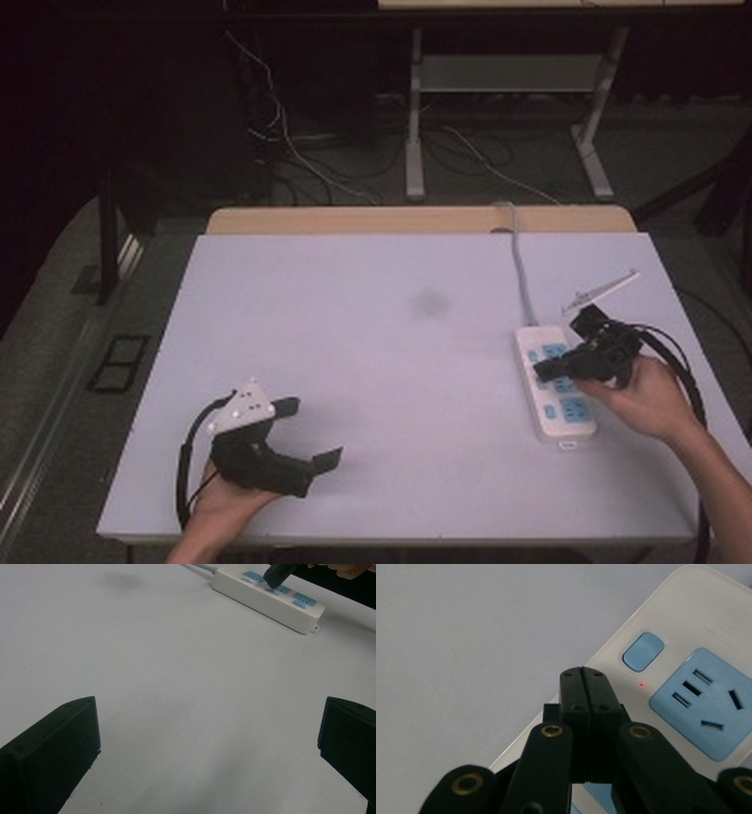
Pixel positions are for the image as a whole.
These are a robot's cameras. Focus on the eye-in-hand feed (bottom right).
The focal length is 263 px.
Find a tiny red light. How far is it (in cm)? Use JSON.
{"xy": [642, 683], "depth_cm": 11.1}
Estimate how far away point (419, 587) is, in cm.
20.3
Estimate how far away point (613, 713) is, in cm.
7.5
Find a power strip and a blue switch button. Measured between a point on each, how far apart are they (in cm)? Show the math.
Power strip: at (714, 663), depth ≈ 10.5 cm
Blue switch button: at (643, 651), depth ≈ 11.4 cm
Gap in the image plane ≈ 2.6 cm
Depth gap = 11.4 − 10.5 = 0.9 cm
Total distance = √(gap in the image plane² + depth gap²) = √(2.6² + 0.9²) = 2.8 cm
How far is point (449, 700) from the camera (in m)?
0.169
